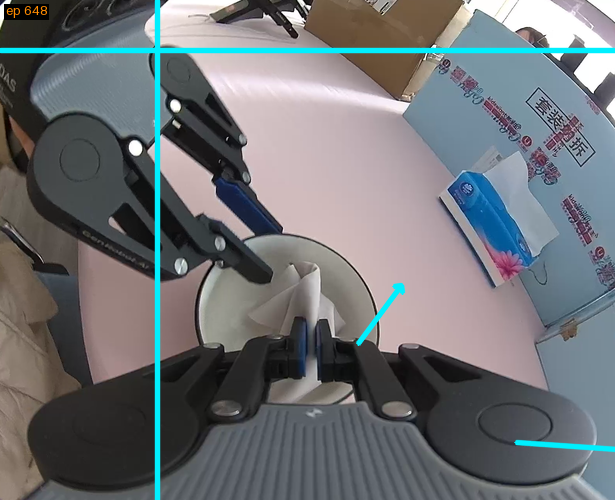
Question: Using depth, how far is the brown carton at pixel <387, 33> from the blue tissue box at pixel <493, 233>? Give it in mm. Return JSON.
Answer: {"answer_mm": 473}

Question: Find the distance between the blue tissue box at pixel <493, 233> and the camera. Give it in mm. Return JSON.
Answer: {"answer_mm": 306}

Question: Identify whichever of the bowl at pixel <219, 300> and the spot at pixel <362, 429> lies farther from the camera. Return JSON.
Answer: {"answer": "bowl at pixel <219, 300>"}

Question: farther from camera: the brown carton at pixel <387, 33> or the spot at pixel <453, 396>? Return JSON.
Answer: {"answer": "brown carton at pixel <387, 33>"}

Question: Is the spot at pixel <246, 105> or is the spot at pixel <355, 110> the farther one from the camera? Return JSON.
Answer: {"answer": "spot at pixel <355, 110>"}

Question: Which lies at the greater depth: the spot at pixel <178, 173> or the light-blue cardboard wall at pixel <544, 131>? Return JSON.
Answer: {"answer": "light-blue cardboard wall at pixel <544, 131>"}

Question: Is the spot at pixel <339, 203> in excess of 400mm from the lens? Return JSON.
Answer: {"answer": false}

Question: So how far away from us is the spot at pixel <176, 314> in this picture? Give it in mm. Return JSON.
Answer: {"answer_mm": 187}

